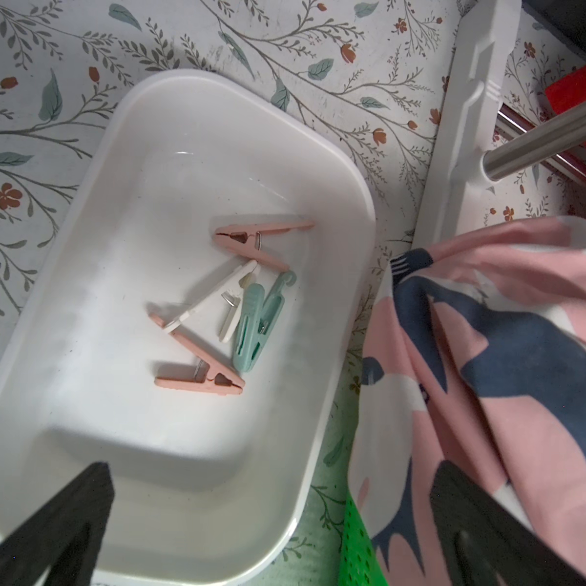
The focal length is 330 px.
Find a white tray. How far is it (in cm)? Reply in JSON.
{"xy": [203, 159], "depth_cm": 23.5}
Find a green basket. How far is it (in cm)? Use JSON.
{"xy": [356, 554], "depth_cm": 23.0}
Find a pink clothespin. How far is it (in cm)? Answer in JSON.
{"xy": [239, 237], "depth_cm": 24.0}
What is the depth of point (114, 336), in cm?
21.1
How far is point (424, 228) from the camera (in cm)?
28.8
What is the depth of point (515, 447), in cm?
11.4
